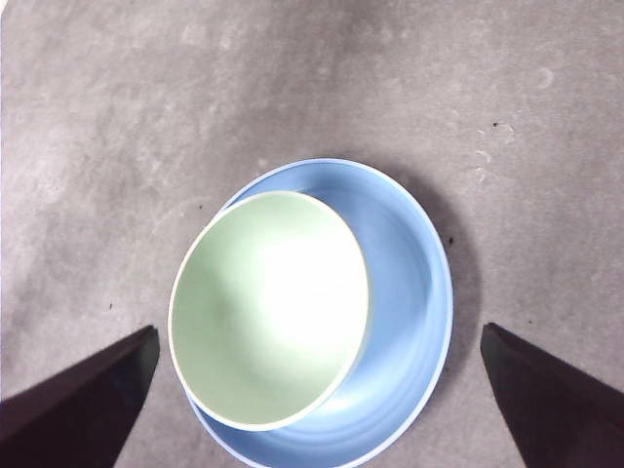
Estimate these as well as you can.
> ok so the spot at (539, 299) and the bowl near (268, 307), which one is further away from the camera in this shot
the bowl near (268, 307)
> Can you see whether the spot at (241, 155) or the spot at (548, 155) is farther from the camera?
the spot at (241, 155)
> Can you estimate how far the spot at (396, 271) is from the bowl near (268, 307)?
about 8.6 cm
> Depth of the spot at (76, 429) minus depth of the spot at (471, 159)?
about -20.0 cm
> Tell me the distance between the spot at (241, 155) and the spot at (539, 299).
about 25.6 cm
